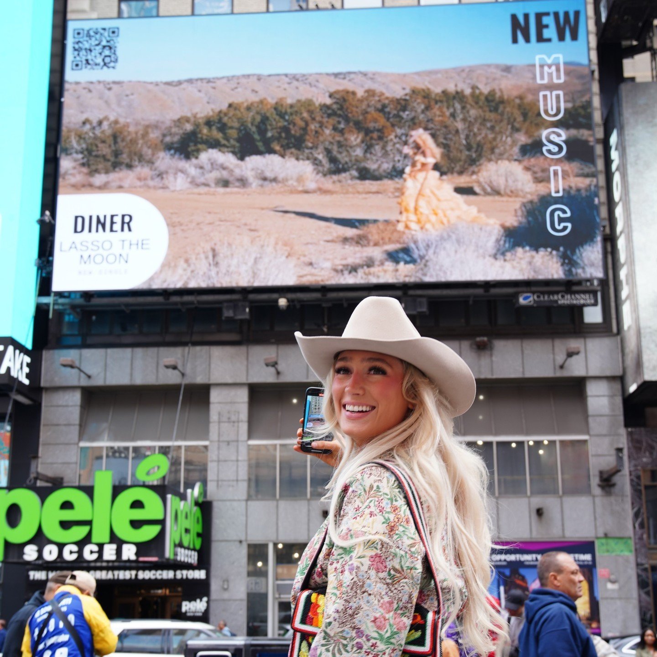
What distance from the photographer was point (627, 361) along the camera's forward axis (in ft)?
84.3

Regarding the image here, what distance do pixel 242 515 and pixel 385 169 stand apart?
10765mm

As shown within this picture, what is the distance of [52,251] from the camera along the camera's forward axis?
2792 cm

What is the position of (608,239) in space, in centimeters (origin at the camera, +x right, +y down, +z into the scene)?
(847, -268, 2750)

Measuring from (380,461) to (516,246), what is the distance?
79.0 feet

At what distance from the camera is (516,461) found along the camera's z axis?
25.8 meters

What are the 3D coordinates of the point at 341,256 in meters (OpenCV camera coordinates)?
(0.37, -2.06, 25.89)

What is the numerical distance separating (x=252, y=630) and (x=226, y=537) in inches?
103

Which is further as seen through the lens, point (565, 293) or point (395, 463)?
point (565, 293)

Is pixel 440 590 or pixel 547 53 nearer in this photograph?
pixel 440 590

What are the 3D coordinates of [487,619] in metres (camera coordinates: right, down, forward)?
(0.47, 0.86, 2.70)

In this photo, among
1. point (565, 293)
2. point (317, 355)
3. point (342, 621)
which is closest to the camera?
point (342, 621)

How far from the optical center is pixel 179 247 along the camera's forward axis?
26.4m

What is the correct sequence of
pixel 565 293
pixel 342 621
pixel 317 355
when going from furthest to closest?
pixel 565 293 > pixel 317 355 > pixel 342 621

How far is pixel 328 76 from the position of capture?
90.4ft

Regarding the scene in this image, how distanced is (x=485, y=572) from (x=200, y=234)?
24.4 m

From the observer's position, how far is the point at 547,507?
82.6 ft

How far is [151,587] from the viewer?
25.6m

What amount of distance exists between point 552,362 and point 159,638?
14384mm

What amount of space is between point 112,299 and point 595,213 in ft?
46.8

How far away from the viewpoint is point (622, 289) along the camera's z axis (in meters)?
26.3

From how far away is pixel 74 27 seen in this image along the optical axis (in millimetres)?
28562

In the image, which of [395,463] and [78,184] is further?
[78,184]
